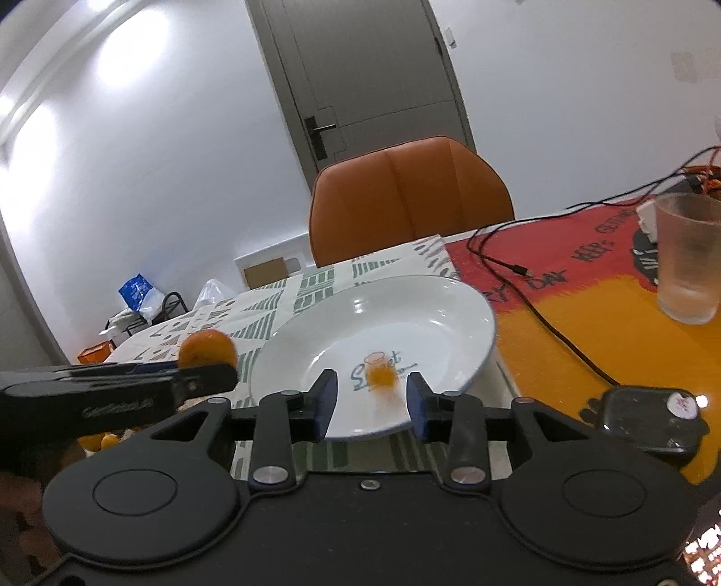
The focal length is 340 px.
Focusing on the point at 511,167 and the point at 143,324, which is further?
the point at 143,324

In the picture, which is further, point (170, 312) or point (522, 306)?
point (170, 312)

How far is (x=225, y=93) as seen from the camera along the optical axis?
4.598 feet

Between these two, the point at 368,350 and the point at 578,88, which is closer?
the point at 368,350

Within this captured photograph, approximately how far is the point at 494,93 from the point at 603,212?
0.939 meters

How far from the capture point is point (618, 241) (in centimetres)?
36.6

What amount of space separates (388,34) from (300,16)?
0.468m

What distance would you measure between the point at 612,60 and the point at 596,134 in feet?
0.737

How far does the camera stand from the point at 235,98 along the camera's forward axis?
1.417 meters

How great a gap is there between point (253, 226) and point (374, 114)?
2.825ft

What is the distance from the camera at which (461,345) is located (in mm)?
263

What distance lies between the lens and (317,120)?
149.7 cm

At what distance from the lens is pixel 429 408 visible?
97 mm

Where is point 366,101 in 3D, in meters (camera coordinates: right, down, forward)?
(-0.020, -0.976, 1.463)

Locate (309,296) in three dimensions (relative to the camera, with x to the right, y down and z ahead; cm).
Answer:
(-8.8, -0.3, 48.5)

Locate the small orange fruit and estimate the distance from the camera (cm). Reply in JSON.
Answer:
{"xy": [380, 373], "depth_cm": 26.3}

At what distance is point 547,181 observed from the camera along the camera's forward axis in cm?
99.8

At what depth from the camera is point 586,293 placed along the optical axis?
301mm
